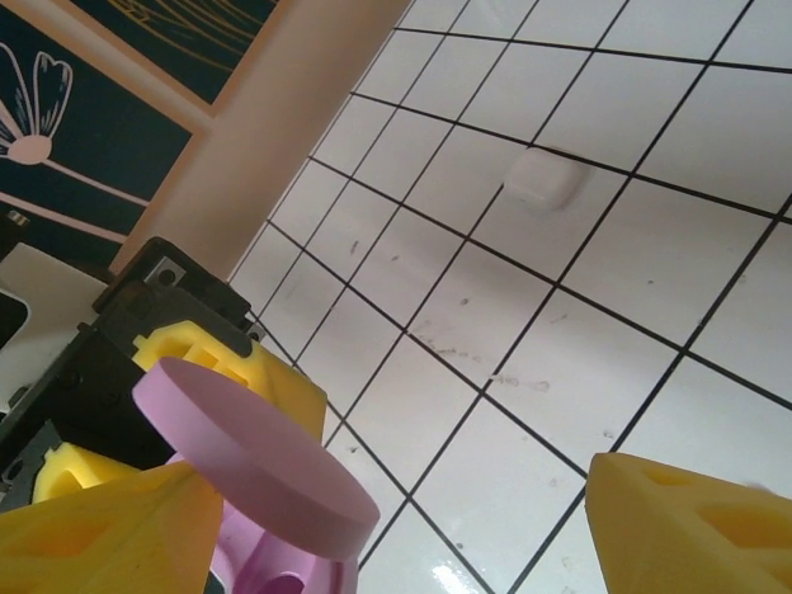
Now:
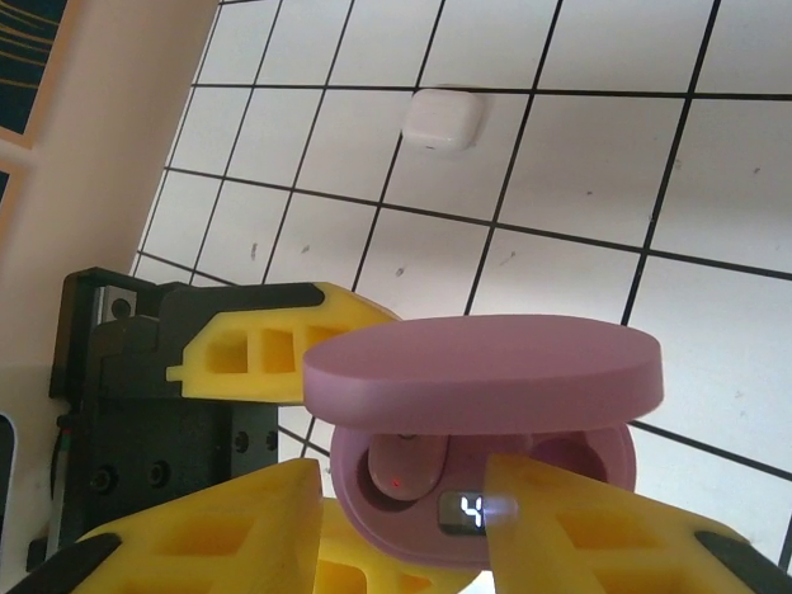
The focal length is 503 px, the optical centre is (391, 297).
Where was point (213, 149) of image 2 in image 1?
[350, 151]
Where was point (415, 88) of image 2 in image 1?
[530, 144]
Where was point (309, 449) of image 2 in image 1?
[343, 429]
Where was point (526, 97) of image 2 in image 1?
[623, 178]
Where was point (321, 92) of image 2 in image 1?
[451, 126]
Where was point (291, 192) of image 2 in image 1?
[399, 206]
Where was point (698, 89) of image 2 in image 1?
[788, 214]
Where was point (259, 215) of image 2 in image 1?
[368, 218]
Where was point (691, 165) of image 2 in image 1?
[755, 284]
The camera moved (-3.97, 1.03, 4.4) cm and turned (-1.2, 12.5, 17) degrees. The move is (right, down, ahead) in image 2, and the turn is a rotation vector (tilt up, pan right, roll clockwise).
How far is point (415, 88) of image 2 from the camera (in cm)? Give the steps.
Match in image 1: (530, 144)
Lens distortion: small
With the camera's turn undone = (530, 144) rotated by (1.2, -12.5, -17) degrees = (368, 119)
Parallax in x = 368 - 415 = -47 px
Pixels from centre = 368 - 391 = -23 px
Depth = (focal length * move right - pixels from centre * move ahead) / parallax = (503 * (-3.97) - (-23) * 4.4) / (-47) = (-1996.91 - (-101.2)) / (-47) = -1895.71 / (-47) = 40.3 cm
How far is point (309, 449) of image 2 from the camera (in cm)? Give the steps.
Match in image 1: (343, 429)
Lens distortion: small
With the camera's turn undone = (343, 429) rotated by (1.2, -12.5, -17) degrees = (272, 448)
Parallax in x = 272 - 309 = -37 px
Pixels from centre = 272 - 391 = -119 px
Depth = (focal length * move right - pixels from centre * move ahead) / parallax = (503 * (-3.97) - (-119) * 4.4) / (-37) = (-1996.91 - (-523.6)) / (-37) = -1473.31 / (-37) = 39.8 cm
